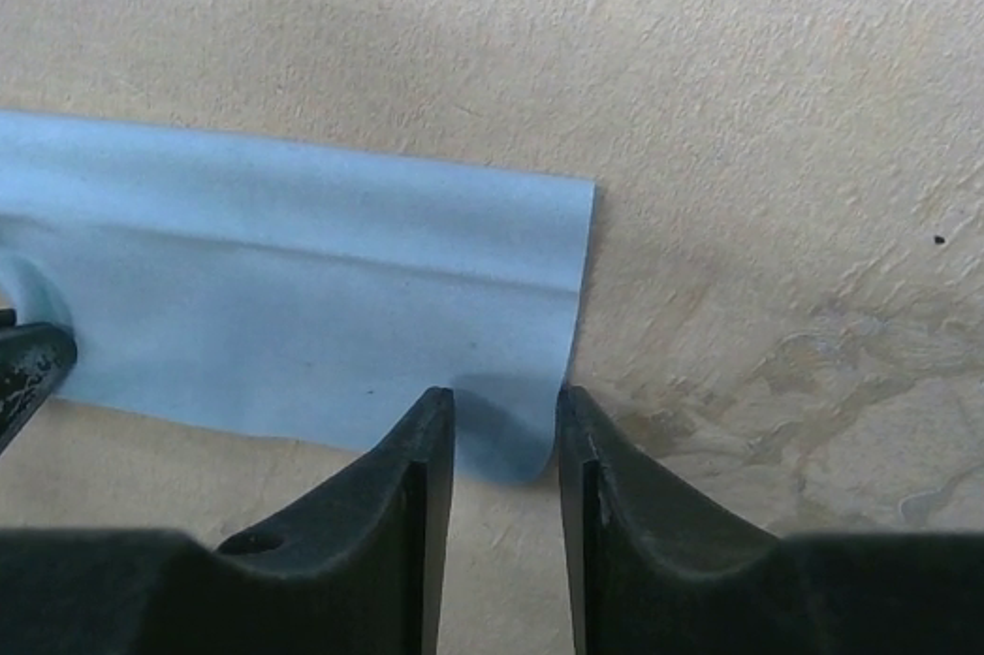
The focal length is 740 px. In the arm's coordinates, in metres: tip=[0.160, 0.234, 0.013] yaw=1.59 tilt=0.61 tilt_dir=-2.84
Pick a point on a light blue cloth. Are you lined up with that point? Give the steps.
Light blue cloth: pixel (254, 287)
Spot straight below the gripper: (509, 397)
Error right in the image ~ -0.054 m
Error up in the image ~ 0.021 m
Image right, in the arm's axes = (cos(yaw), sin(yaw)) = (cos(1.59), sin(1.59)) = (-0.019, 1.000)
Image up, in the arm's axes = (-sin(yaw), cos(yaw)) = (-1.000, -0.019)
Move = error right * image right + error up * image up = -0.054 * (-0.019, 1.000) + 0.021 * (-1.000, -0.019) = (-0.020, -0.054) m
Target = tip + move = (0.160, 0.234) + (-0.020, -0.054) = (0.140, 0.180) m
Distance to move = sqrt((-0.020)**2 + (-0.054)**2) = 0.058 m
Lined up (within 0.02 m)? 0.058 >= 0.02, so no
